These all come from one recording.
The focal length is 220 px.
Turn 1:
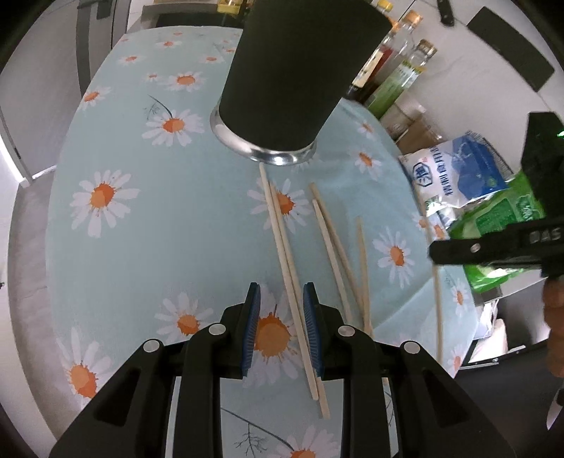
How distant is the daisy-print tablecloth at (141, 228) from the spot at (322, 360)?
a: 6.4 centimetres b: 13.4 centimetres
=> b
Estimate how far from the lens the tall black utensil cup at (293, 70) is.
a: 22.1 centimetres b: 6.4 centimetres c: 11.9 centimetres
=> c
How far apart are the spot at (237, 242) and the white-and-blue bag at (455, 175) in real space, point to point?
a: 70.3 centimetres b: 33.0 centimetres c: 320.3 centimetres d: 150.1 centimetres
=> b
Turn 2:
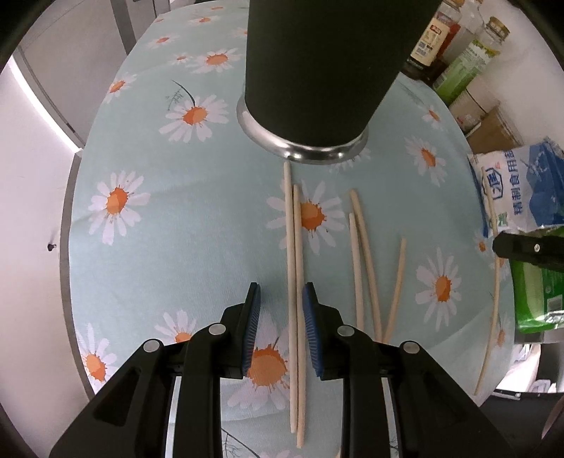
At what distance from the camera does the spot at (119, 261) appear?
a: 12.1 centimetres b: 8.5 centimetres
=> a
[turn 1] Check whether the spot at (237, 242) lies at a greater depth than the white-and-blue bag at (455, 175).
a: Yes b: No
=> b
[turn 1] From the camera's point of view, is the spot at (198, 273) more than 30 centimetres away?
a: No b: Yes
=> a
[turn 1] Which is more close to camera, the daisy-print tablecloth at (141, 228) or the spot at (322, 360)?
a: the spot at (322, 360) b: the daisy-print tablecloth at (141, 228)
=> a
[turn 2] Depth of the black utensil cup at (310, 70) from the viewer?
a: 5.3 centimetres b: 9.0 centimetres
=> b
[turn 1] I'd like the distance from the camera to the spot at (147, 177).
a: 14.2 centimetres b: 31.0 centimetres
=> a
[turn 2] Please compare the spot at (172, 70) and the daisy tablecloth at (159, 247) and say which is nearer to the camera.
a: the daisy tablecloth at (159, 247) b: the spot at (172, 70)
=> a
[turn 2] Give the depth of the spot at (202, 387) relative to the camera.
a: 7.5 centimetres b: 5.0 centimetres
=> b
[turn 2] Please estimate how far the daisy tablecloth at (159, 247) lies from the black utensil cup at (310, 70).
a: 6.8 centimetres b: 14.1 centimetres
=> b
